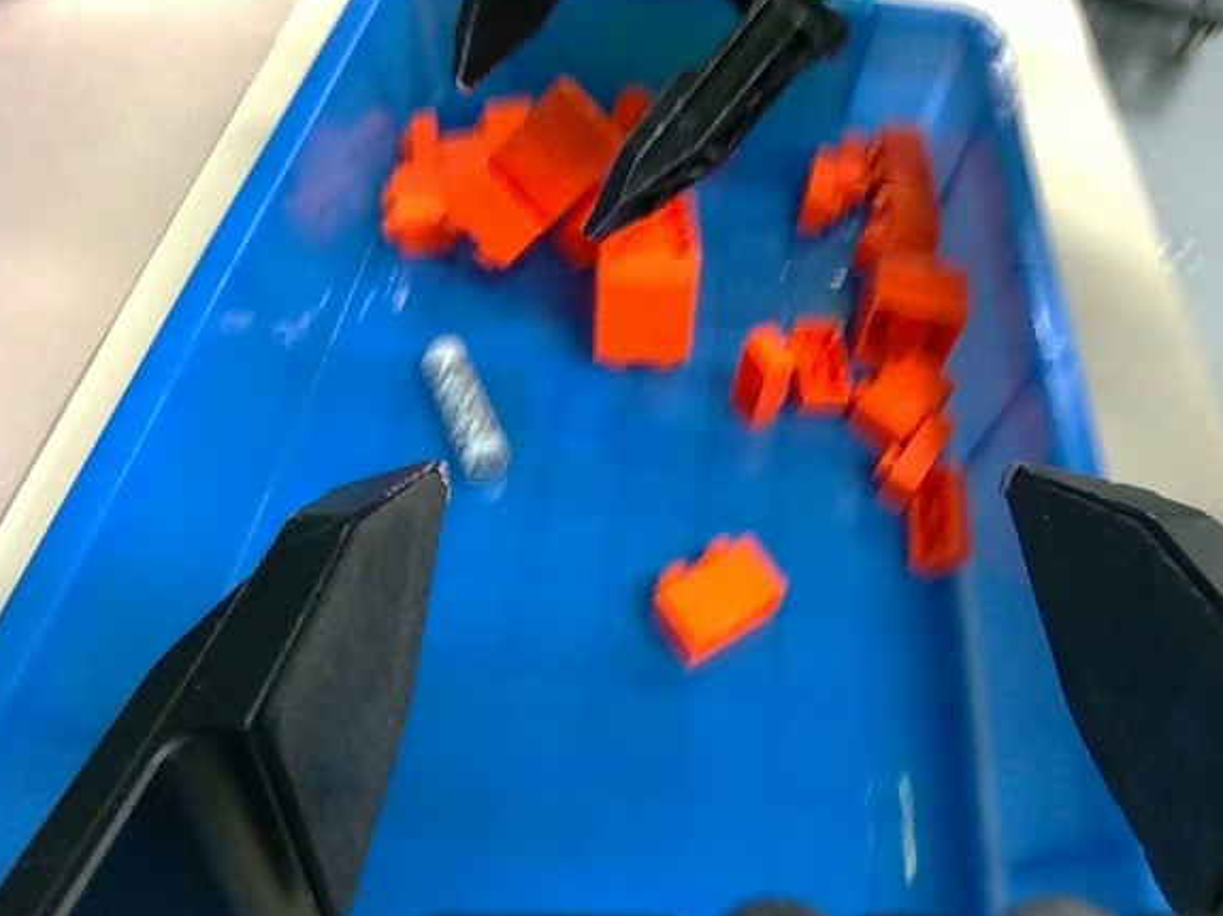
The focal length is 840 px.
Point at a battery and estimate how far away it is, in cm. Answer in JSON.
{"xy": [463, 407], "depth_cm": 24.9}
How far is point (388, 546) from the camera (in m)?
0.08
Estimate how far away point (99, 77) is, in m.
0.34
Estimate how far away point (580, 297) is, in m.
0.28
